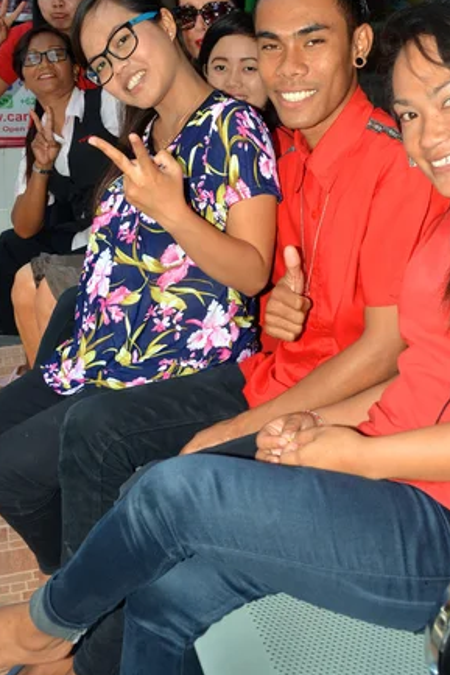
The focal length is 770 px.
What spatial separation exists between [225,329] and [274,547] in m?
0.69

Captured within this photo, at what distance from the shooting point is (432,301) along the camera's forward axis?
124 cm

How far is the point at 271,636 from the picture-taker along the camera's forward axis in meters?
1.17

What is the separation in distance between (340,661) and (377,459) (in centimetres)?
29

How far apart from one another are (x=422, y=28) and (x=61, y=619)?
3.79 ft

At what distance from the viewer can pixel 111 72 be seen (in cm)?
172

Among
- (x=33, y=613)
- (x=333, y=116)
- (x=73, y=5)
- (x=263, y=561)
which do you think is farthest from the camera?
(x=73, y=5)

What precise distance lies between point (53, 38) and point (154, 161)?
5.35 feet

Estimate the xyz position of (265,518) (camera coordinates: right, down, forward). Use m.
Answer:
(0.06, 0.26, 1.12)

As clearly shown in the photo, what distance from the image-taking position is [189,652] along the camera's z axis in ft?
4.08

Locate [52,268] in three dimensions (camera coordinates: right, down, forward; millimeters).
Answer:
(-541, -215, 2418)

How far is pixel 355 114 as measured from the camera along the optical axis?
62.3 inches

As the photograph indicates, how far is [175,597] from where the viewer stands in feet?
3.96

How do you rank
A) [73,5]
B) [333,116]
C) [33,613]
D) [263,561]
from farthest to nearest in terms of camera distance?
[73,5] → [333,116] → [33,613] → [263,561]

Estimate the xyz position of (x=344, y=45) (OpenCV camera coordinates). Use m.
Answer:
(0.25, -0.61, 1.59)

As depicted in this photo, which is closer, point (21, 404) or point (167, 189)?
point (167, 189)

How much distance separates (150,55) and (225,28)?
1.91 feet

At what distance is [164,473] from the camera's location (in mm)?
1176

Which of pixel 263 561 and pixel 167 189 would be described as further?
pixel 167 189

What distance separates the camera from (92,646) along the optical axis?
1.46m

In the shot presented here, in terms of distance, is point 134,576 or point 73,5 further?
point 73,5

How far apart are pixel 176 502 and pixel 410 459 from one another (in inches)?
14.0

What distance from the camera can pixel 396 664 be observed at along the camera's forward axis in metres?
1.10
